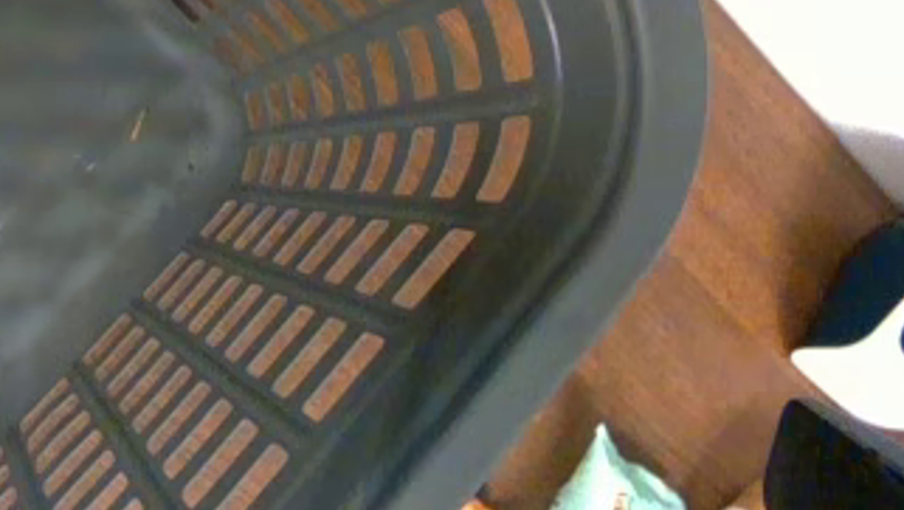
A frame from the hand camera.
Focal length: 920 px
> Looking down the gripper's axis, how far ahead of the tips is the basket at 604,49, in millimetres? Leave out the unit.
135
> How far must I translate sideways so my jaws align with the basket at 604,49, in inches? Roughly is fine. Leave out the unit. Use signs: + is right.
+3
